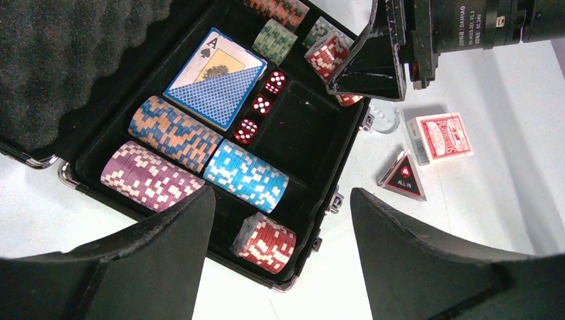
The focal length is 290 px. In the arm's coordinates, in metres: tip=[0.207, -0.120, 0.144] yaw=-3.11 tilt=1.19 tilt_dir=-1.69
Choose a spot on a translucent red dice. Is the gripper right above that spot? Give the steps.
Translucent red dice: pixel (275, 83)
Spot straight below the gripper: (232, 215)
Offset right in the image ≈ 0.035 m
Offset up in the image ≈ 0.138 m
Image right, in the arm's axes = (cos(yaw), sin(yaw)) = (cos(-3.11), sin(-3.11)) = (-1.000, -0.032)
Image up, in the arm's axes = (-sin(yaw), cos(yaw)) = (0.032, -1.000)
Move = offset right · image right + offset up · image up = 0.035 · (-1.000, -0.032) + 0.138 · (0.032, -1.000) = (-0.031, -0.139) m
Goal = tip + move = (0.207, -0.120) + (-0.031, -0.139) = (0.176, -0.259) m
Distance to move = √((-0.031)² + (-0.139)²) = 0.142 m
Lined up (within 0.02 m)? 0.142 ≥ 0.02, so no
